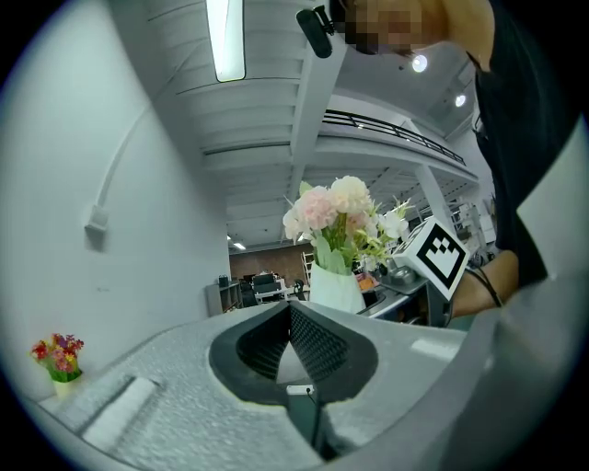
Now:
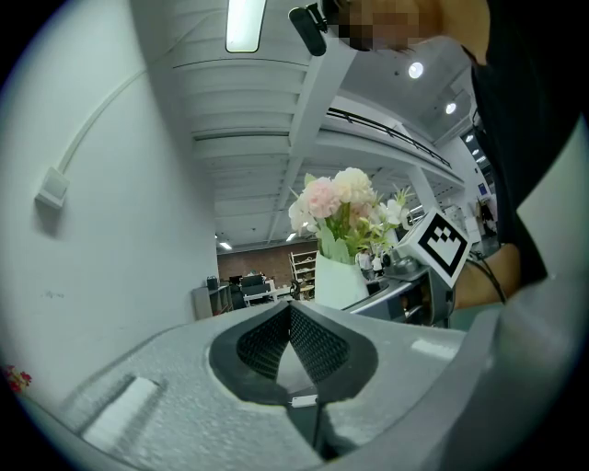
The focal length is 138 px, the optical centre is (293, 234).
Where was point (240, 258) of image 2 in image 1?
[254, 258]
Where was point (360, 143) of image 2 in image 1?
[359, 148]
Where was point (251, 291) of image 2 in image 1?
[263, 289]
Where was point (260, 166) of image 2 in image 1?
[266, 174]
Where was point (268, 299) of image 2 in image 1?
[279, 297]
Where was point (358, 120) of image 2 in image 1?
[362, 121]
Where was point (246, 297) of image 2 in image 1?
[257, 295]
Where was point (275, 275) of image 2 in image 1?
[287, 274]
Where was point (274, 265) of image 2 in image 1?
[287, 264]
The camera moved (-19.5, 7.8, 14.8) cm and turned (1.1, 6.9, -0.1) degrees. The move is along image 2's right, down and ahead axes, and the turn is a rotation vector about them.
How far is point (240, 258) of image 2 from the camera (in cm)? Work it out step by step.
Same point in image 1: (254, 258)
Lens distortion: small
Without the rotation = (254, 258) rotated by (-1.1, -6.9, 0.1) degrees = (235, 262)
Disparity in x = 235 - 240 = -5 px, too small to triangulate
Estimated depth ≈ 410.5 cm
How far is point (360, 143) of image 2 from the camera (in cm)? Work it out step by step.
Same point in image 1: (359, 148)
Lens distortion: too large to triangulate
Estimated depth ≈ 155.3 cm
